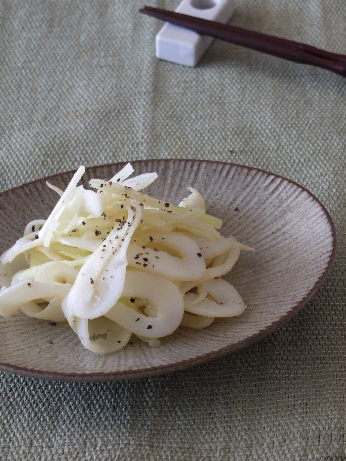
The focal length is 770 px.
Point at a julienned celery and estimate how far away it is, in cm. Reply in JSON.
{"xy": [201, 216], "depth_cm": 35.5}
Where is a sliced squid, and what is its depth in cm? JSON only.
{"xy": [104, 271], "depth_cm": 31.1}
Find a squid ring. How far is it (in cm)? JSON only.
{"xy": [159, 301], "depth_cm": 31.5}
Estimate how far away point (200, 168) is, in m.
0.394
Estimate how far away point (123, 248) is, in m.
0.314
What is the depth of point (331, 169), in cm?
44.5
